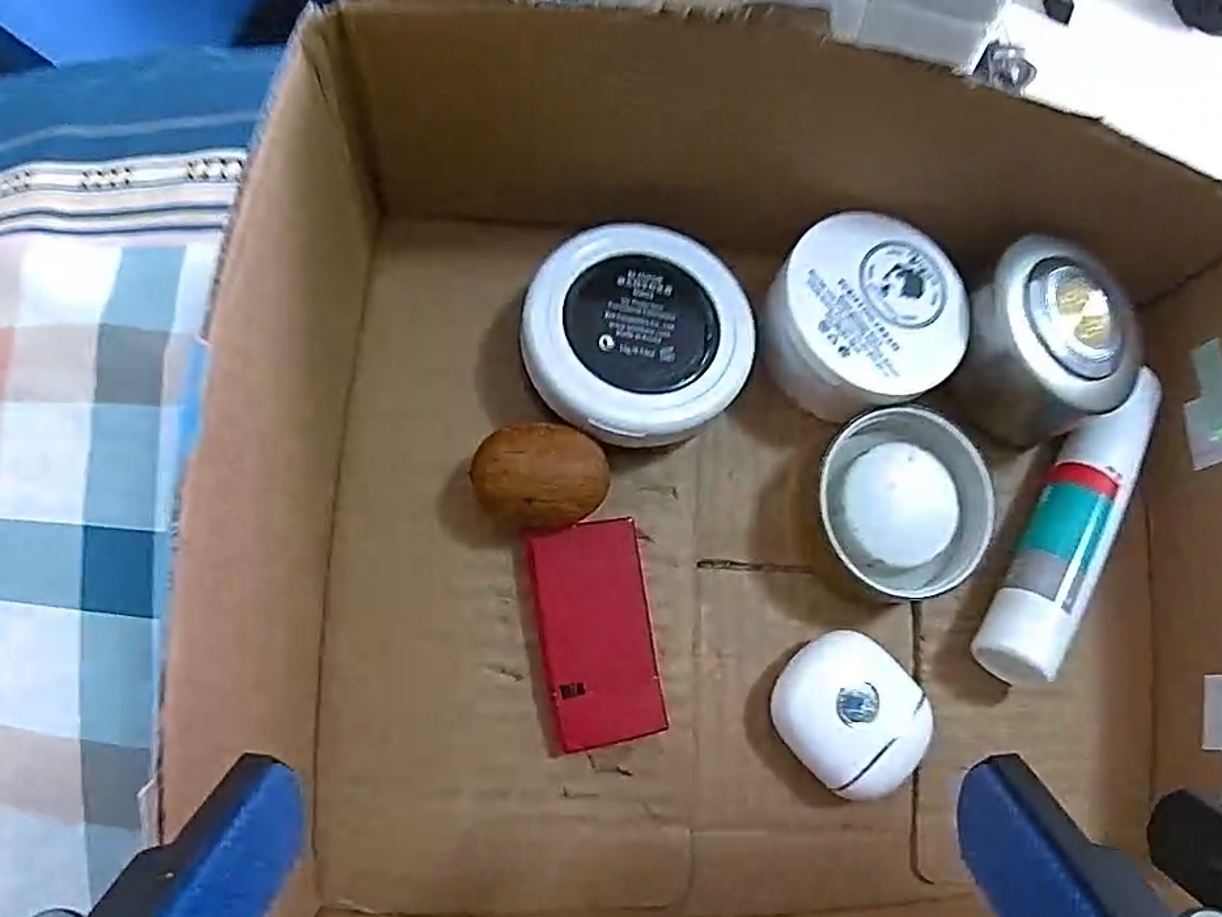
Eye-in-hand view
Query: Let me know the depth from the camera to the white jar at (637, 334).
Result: Looks like 241 millimetres.
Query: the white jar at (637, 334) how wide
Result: About 72 millimetres.
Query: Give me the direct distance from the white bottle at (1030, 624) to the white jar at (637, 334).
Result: Around 161 millimetres, point to point.
